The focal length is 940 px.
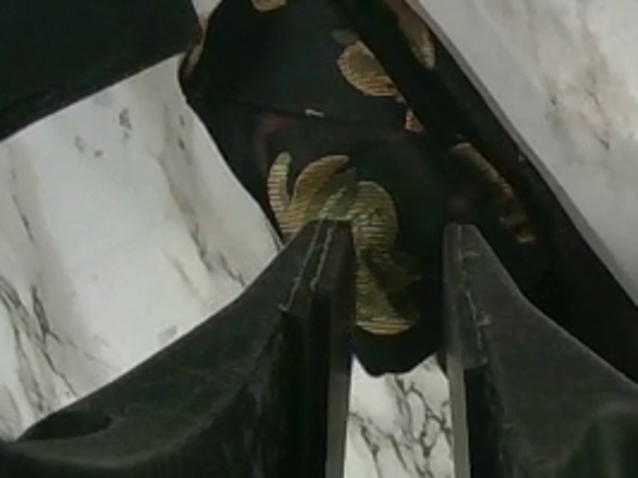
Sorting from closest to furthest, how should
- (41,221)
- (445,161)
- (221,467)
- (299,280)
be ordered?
1. (221,467)
2. (299,280)
3. (445,161)
4. (41,221)

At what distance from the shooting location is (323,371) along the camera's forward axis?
132 mm

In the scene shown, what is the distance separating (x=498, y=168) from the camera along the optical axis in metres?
0.158

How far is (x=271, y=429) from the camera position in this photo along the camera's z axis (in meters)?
0.095

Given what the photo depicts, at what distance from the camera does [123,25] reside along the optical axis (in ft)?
0.462

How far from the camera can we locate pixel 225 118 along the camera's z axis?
159 mm

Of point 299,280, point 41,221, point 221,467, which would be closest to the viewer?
point 221,467

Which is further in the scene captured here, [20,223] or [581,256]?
[20,223]

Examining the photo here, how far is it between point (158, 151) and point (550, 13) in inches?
4.29

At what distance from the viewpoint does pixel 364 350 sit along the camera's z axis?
15.4 cm

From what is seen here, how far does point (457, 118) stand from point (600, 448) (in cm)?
12.5

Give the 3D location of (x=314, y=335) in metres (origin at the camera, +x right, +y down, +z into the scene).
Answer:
(0.000, 0.012, 0.122)

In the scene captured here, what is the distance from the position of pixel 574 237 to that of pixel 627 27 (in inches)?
1.47

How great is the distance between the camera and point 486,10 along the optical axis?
0.542ft

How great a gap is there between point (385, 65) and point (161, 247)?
103mm

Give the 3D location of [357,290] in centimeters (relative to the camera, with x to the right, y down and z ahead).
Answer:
(0.6, 0.8, 14.9)

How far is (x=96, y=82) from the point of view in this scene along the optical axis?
0.470 ft

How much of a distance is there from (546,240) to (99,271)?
13.7 centimetres

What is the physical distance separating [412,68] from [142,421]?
0.097 metres

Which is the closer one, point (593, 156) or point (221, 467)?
point (221, 467)

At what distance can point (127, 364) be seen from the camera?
0.833 feet

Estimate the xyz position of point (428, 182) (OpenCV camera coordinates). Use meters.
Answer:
(0.017, -0.009, 0.145)

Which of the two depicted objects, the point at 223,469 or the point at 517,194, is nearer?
the point at 223,469
